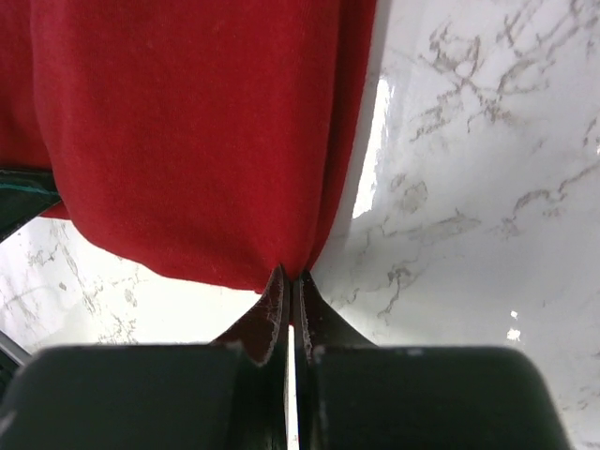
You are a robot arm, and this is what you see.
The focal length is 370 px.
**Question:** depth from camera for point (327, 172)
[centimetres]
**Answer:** approx. 12.8 centimetres

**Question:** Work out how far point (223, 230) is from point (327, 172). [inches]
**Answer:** approx. 2.1 inches

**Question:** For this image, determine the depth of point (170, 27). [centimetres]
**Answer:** approx. 13.5 centimetres

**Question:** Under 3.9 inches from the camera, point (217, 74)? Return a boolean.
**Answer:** false

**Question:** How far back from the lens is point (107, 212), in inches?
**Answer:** approx. 7.0 inches

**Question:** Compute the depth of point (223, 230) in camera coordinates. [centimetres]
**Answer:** approx. 15.5 centimetres

